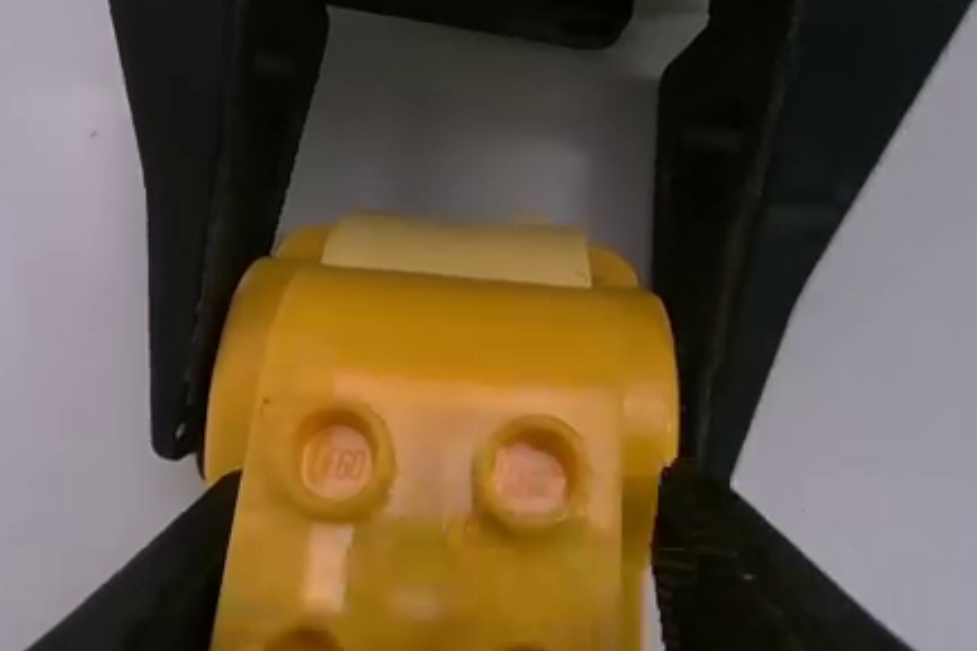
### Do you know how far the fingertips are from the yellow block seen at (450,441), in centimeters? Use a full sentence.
The gap from the gripper tips to the yellow block seen at (450,441) is around 1.7 centimeters.

